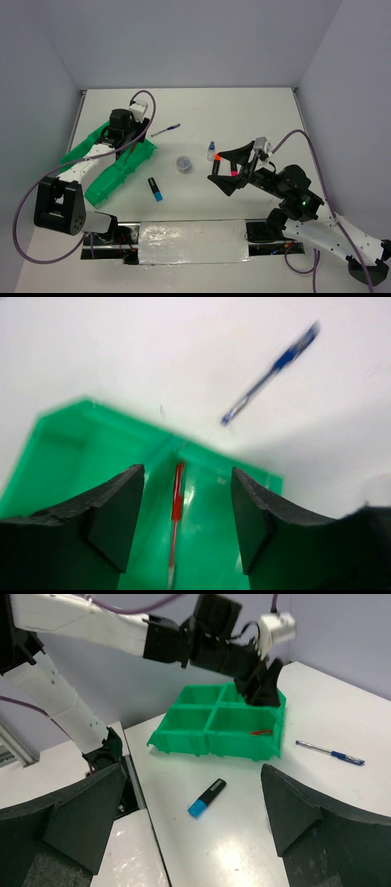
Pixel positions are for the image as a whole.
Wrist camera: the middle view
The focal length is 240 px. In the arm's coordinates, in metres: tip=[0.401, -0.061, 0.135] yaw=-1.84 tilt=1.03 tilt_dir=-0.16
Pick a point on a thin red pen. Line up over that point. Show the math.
Thin red pen: at (176, 507)
Going straight down, the gripper lands at: (209, 475)
Gap right in the image ≈ -0.035 m
Gap up in the image ≈ -0.036 m
Image right, in the arm's axes = (cos(yaw), sin(yaw)) = (cos(-1.84), sin(-1.84)) = (-0.266, -0.964)
Image up, in the arm's axes = (-sin(yaw), cos(yaw)) = (0.964, -0.266)
Move = gap right × image right + gap up × image up = -0.035 × (-0.266, -0.964) + (-0.036) × (0.964, -0.266) = (-0.025, 0.043) m
New position = tip + move = (0.401, -0.061) + (-0.025, 0.043) = (0.376, -0.018) m
Distance to move = √((-0.025)² + 0.043²) = 0.050 m
Already lined up (within 0.02 m)? 0.050 ≥ 0.02, so no
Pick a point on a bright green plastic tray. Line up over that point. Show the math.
Bright green plastic tray: at (61, 455)
Going straight down, the gripper lands at: (209, 475)
Gap right in the image ≈ -0.166 m
Gap up in the image ≈ 0.020 m
Image right, in the arm's axes = (cos(yaw), sin(yaw)) = (cos(-1.84), sin(-1.84)) = (-0.266, -0.964)
Image up, in the arm's axes = (-sin(yaw), cos(yaw)) = (0.964, -0.266)
Move = gap right × image right + gap up × image up = -0.166 × (-0.266, -0.964) + 0.020 × (0.964, -0.266) = (0.063, 0.155) m
New position = tip + move = (0.401, -0.061) + (0.063, 0.155) = (0.464, 0.094) m
Distance to move = √(0.063² + 0.155²) = 0.167 m
Already lined up (within 0.02 m)? 0.167 ≥ 0.02, so no
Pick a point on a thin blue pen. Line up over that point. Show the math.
Thin blue pen: at (272, 370)
Going straight down, the gripper lands at: (209, 475)
Gap right in the image ≈ 0.070 m
Gap up in the image ≈ 0.115 m
Image right, in the arm's axes = (cos(yaw), sin(yaw)) = (cos(-1.84), sin(-1.84)) = (-0.266, -0.964)
Image up, in the arm's axes = (-sin(yaw), cos(yaw)) = (0.964, -0.266)
Move = gap right × image right + gap up × image up = 0.070 × (-0.266, -0.964) + 0.115 × (0.964, -0.266) = (0.092, -0.098) m
New position = tip + move = (0.401, -0.061) + (0.092, -0.098) = (0.493, -0.159) m
Distance to move = √(0.092² + (-0.098)²) = 0.134 m
Already lined up (within 0.02 m)? 0.134 ≥ 0.02, so no
